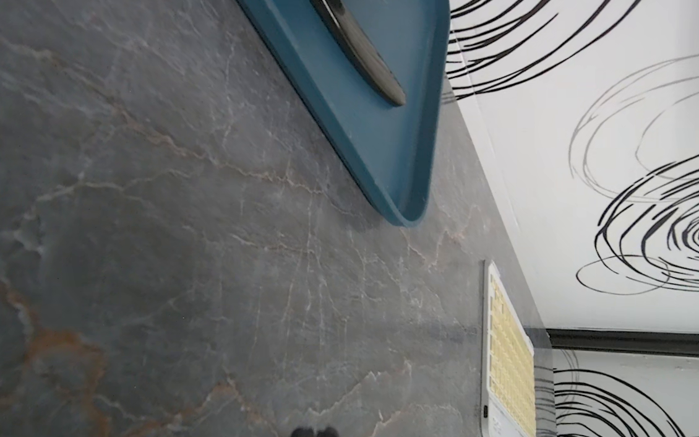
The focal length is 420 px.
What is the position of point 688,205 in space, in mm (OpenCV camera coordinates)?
(394, -15, 520)

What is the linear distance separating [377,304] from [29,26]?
16.6 centimetres

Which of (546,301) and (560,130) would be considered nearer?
(560,130)

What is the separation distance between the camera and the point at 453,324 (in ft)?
0.996

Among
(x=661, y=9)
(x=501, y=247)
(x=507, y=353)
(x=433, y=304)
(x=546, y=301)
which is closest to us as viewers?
(x=433, y=304)

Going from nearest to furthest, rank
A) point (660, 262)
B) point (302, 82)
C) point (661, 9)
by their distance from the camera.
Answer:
point (302, 82)
point (661, 9)
point (660, 262)

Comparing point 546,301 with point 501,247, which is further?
point 546,301

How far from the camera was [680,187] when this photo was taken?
49.8 centimetres

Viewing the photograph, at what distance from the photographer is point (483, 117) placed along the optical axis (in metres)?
0.452

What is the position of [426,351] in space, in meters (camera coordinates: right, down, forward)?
(0.044, 0.074, 0.253)

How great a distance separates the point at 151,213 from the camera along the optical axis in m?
0.099

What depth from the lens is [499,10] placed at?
35.9 cm

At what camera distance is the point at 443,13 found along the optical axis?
0.315 metres

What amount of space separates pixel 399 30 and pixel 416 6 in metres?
0.043

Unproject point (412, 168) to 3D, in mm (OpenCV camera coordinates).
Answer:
(36, -28, 244)

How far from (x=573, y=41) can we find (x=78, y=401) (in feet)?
1.392

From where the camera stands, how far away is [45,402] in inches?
2.95

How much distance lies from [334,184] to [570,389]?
2.723 feet

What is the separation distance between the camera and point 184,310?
104mm

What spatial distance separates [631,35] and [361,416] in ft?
1.212

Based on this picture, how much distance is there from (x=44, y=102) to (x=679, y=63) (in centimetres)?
46.9

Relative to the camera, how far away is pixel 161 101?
0.340ft

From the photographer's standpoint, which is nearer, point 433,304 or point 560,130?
point 433,304
